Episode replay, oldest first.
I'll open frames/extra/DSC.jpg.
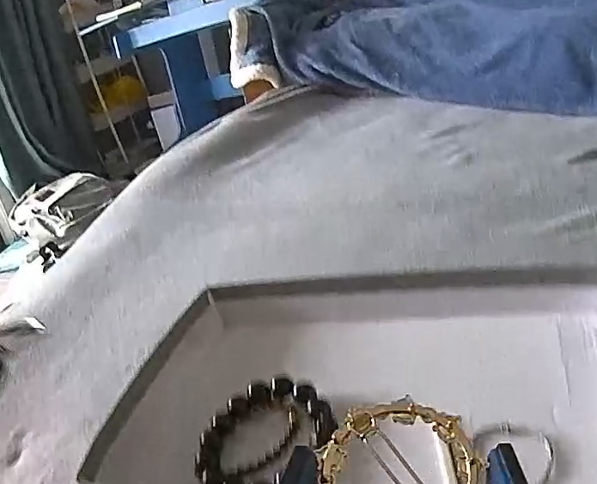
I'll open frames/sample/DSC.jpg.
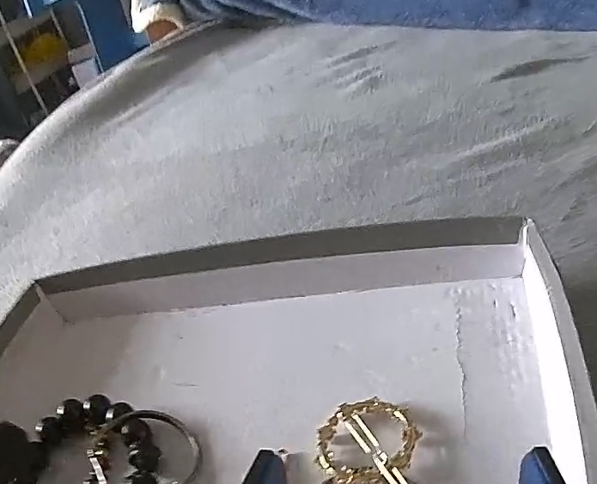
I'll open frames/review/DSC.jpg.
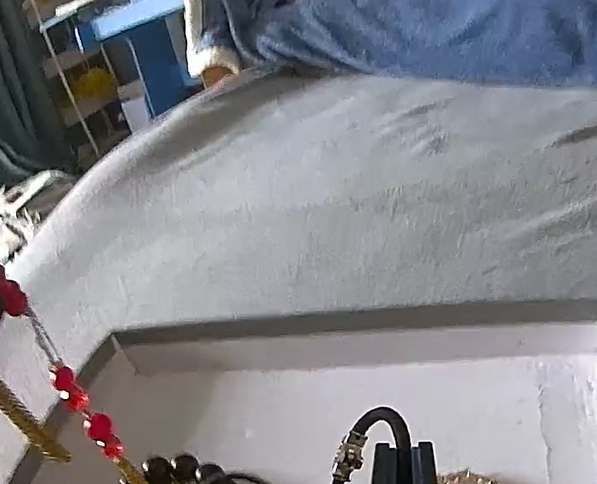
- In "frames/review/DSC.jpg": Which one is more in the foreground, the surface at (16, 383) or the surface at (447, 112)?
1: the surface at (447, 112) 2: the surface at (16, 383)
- 2
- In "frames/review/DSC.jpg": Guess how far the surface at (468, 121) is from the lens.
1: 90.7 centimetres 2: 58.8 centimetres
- 2
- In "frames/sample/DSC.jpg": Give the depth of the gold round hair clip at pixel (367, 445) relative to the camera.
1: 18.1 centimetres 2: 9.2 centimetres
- 1
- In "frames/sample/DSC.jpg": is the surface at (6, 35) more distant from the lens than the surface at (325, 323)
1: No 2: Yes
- 2
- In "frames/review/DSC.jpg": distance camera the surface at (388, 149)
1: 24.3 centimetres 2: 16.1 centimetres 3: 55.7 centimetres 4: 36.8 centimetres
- 3
